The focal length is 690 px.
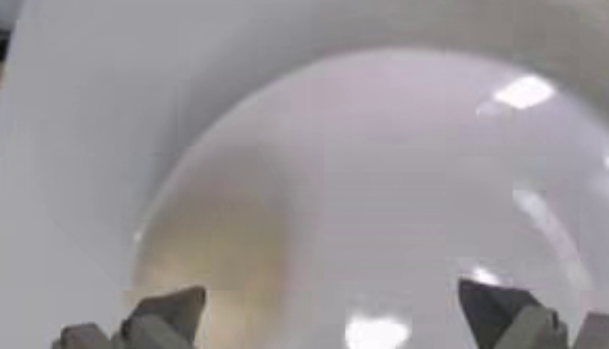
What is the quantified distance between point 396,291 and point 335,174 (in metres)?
0.074

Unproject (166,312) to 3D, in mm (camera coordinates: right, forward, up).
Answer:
(-40, 200, -39)

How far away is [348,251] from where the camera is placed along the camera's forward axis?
0.388 metres

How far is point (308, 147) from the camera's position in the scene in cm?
37.7

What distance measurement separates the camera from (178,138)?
0.395 metres

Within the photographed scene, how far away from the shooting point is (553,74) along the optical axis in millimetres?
383

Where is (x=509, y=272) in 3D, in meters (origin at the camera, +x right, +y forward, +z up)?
(0.114, 0.383, -0.054)

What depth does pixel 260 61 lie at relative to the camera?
392 mm

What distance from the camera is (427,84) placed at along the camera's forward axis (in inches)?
14.35

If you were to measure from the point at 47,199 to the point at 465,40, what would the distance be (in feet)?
0.840

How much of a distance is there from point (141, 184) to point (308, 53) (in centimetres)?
12.2

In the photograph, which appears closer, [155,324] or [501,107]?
[155,324]

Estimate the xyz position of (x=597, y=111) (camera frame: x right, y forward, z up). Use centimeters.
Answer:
(16.4, 38.2, 3.5)

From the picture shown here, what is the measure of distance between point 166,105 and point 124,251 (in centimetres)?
8.7

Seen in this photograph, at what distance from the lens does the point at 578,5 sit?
1.248 ft

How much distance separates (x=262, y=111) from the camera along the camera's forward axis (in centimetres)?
36.7

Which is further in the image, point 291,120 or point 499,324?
point 291,120

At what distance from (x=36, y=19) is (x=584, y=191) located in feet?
1.062

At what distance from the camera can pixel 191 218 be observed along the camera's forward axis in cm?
37.7

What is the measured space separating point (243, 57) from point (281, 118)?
0.158 ft
